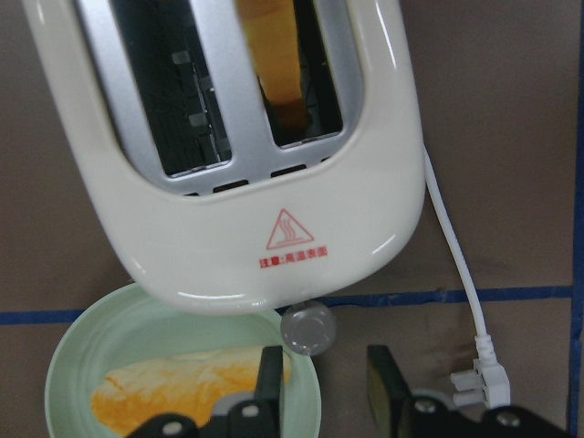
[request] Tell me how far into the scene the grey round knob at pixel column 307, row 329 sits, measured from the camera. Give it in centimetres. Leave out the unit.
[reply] 18.1
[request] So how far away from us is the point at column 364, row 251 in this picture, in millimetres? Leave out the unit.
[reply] 159
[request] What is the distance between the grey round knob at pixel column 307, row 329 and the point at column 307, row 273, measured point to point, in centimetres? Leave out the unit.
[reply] 3.6
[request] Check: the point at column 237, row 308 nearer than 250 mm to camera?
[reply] Yes.
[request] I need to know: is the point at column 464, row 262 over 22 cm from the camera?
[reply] Yes.
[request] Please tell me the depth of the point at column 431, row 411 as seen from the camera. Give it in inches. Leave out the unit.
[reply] 4.3
